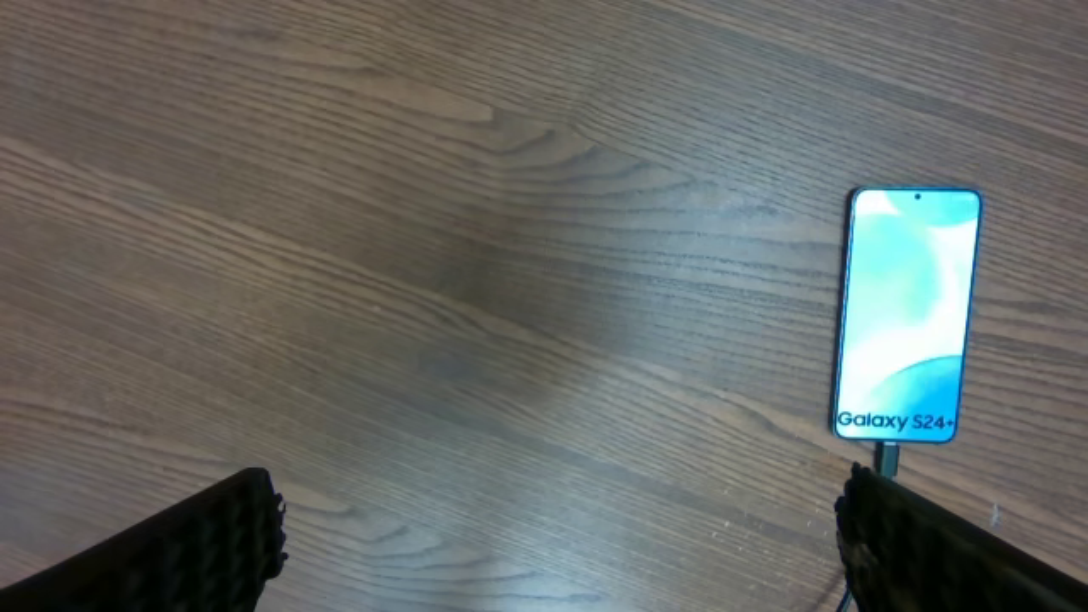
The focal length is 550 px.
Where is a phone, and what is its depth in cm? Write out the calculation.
Position in the image: (912, 235)
Edges: (894, 440), (917, 188)
Apparent size = √((917 - 894)² + (440 - 188)²) = 253 px
Actual size ≈ 15.6 cm
Distance from the camera = focal length × actual size / apparent size = 550 × 15.6 / 253 = 33.9 cm
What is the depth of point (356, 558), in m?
0.387
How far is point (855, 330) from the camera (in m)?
0.340
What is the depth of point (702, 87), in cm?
33.6
